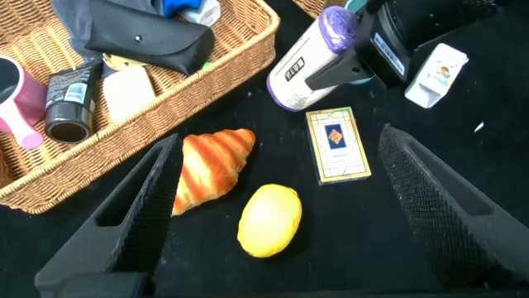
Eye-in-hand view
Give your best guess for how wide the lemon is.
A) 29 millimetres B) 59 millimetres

B) 59 millimetres

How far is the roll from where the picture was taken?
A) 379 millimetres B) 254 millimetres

B) 254 millimetres

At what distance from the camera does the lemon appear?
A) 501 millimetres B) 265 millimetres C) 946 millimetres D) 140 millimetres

B) 265 millimetres

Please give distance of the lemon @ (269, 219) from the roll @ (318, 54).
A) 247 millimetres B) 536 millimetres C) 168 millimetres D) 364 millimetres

C) 168 millimetres

